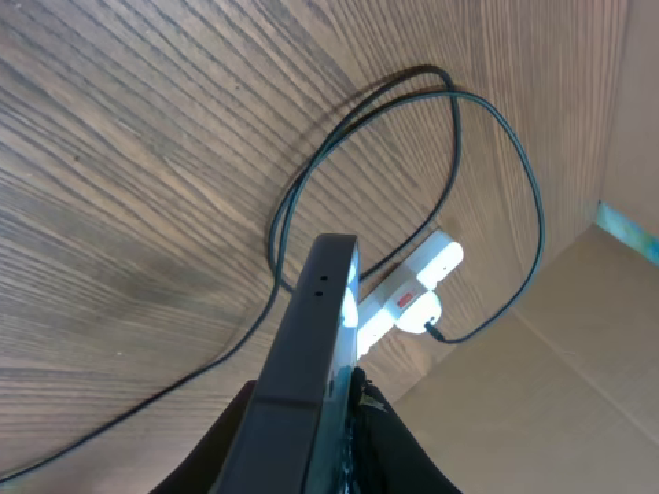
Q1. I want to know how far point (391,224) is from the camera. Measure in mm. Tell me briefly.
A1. Point (391,224) sits 428 millimeters from the camera.

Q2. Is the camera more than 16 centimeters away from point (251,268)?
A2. Yes.

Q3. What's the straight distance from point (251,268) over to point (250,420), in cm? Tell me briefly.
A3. Point (251,268) and point (250,420) sit about 29.0 centimeters from each other.

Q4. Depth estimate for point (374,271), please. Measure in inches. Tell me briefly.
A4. Point (374,271) has a depth from the camera of 18.3 inches.

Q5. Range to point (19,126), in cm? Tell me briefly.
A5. The z-distance from the camera to point (19,126) is 19.5 centimeters.

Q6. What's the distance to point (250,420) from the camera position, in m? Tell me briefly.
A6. Point (250,420) sits 0.065 meters from the camera.

